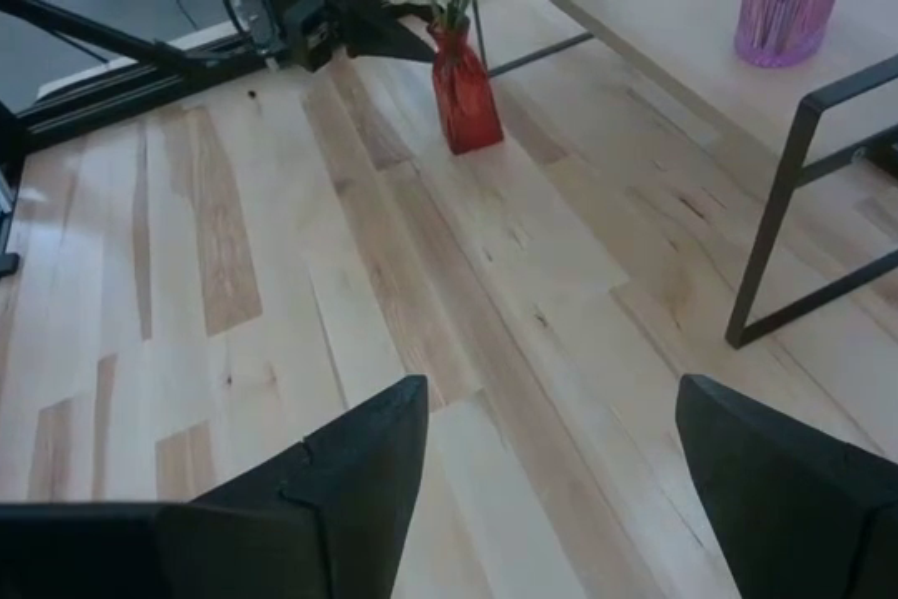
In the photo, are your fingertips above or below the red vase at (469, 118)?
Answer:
below
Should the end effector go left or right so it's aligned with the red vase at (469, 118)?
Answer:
left
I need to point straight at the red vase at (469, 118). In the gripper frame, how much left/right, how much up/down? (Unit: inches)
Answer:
left 1.6 in / up 1.6 in
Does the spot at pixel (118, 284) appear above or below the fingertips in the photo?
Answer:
above
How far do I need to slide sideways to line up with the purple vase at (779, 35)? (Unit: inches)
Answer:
right 5.1 in
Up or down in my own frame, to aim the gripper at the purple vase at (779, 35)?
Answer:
up
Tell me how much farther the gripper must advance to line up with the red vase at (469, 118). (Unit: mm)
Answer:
417 mm
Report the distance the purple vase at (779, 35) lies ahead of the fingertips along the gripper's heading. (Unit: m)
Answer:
0.208 m
